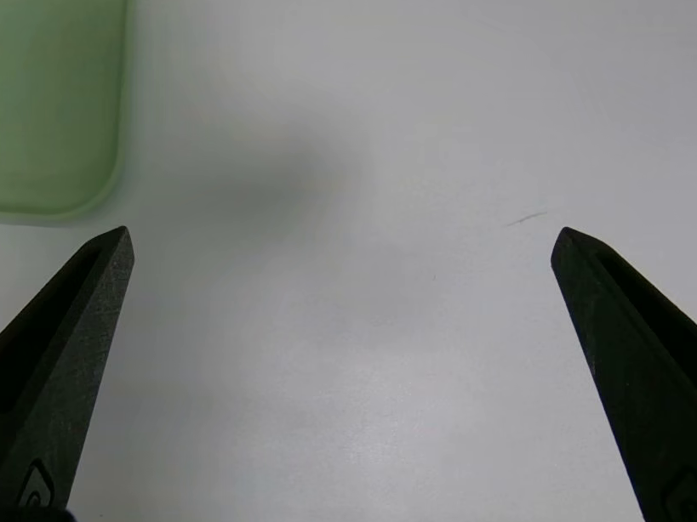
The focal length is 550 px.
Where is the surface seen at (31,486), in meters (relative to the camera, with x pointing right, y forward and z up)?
(-0.046, 0.075, -0.033)

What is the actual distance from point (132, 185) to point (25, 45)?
0.082 meters

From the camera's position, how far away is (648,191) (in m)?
0.296

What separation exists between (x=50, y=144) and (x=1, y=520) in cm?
23.2

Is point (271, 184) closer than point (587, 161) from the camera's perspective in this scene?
Yes

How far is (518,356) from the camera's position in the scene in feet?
0.949

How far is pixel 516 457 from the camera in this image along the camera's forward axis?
0.291 m

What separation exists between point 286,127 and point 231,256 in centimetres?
6.8

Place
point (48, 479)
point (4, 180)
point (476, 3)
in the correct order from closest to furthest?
1. point (48, 479)
2. point (4, 180)
3. point (476, 3)

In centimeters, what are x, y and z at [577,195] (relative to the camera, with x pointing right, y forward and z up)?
(11.4, 29.0, 3.3)

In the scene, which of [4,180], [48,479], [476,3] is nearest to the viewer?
[48,479]

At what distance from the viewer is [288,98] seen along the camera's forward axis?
0.267m

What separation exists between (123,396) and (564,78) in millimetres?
270

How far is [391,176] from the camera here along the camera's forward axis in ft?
0.905

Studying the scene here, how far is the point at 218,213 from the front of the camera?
0.865ft

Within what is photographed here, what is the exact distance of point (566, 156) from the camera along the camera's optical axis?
0.947 ft

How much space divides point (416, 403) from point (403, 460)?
0.099ft

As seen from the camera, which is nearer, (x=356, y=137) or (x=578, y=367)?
(x=356, y=137)

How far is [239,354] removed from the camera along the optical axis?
26.8 centimetres

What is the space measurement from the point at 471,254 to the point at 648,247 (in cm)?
9.3

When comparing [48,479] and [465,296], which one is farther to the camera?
[465,296]

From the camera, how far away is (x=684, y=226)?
30.0 cm

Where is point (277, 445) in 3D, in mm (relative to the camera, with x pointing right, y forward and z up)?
(-36, 272, -92)
